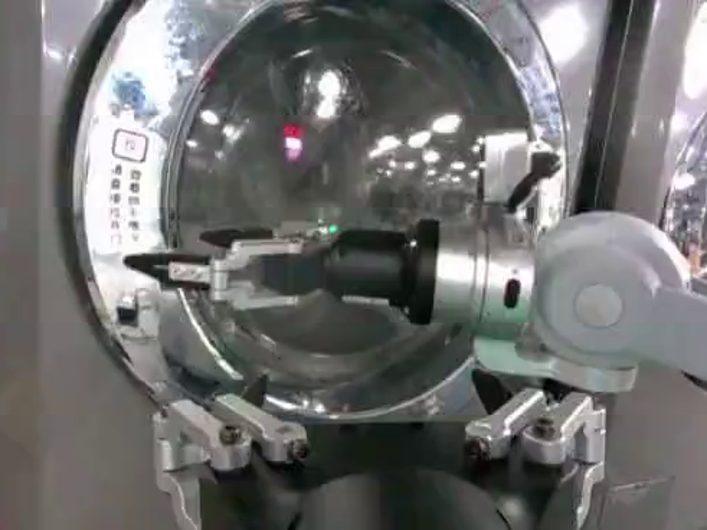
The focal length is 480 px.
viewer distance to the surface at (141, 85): 40 cm
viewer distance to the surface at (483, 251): 27 cm
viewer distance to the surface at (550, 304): 27 cm
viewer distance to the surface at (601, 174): 65 cm
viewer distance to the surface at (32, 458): 43 cm
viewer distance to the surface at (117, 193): 41 cm
